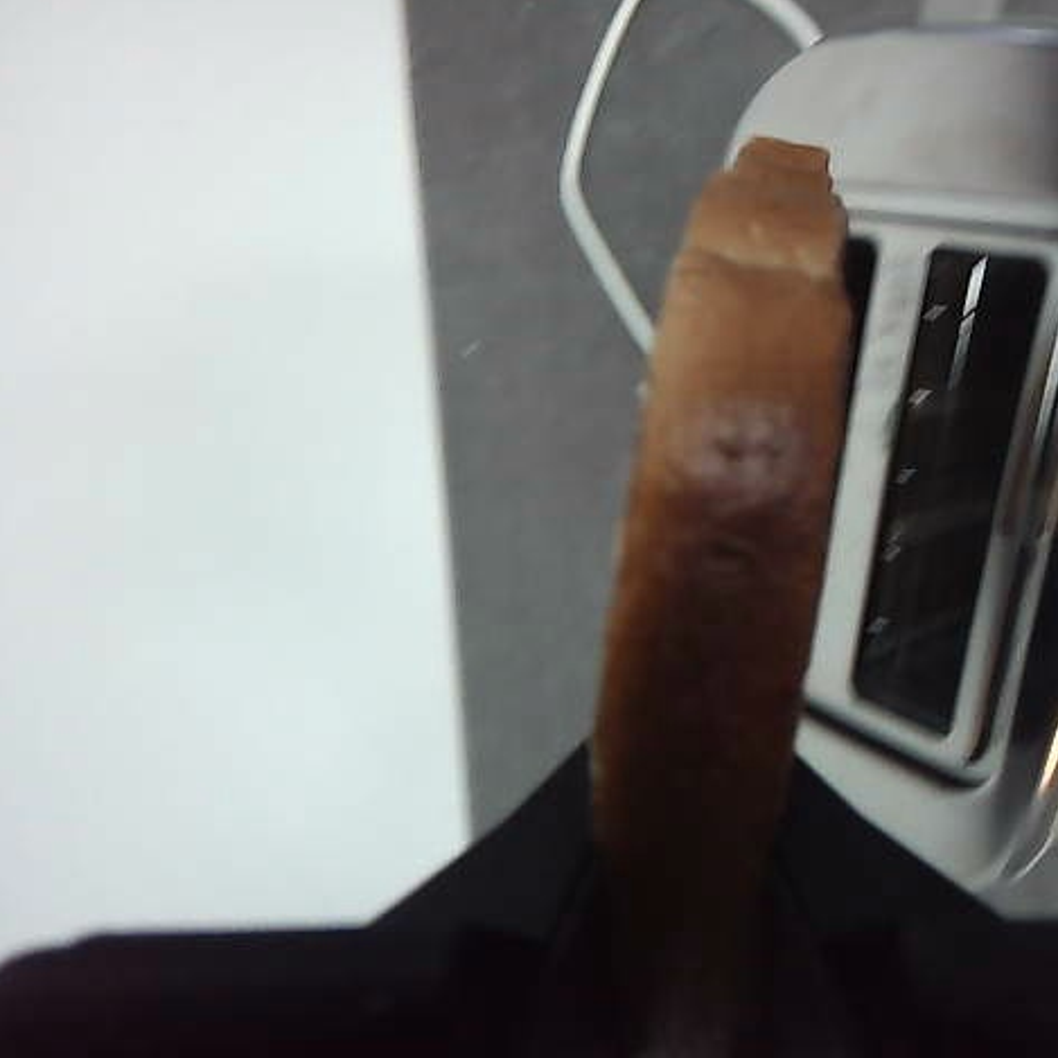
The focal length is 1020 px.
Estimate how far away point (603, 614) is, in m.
0.645
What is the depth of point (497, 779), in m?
0.752
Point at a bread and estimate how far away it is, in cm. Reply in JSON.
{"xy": [723, 587], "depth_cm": 7.9}
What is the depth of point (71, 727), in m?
0.598
